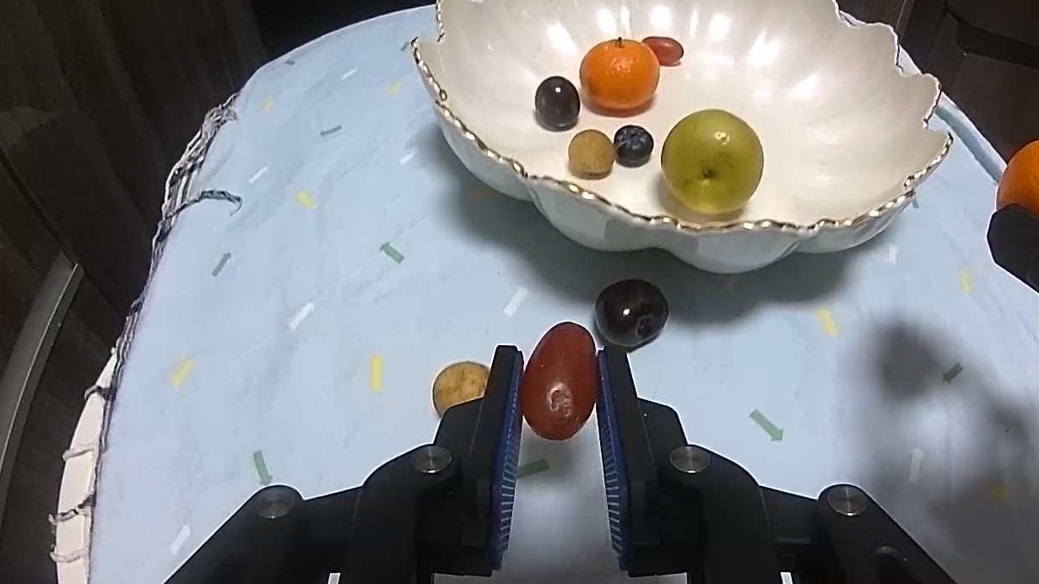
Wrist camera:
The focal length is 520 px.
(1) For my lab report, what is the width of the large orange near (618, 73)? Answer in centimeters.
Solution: 4.5 centimeters
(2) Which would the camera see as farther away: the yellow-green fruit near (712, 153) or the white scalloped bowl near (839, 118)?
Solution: the white scalloped bowl
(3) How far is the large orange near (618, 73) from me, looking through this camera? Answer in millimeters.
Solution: 278 millimeters
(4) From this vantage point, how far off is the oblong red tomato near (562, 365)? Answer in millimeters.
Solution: 113 millimeters
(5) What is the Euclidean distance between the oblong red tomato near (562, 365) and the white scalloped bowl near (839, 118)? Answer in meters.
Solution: 0.257 meters
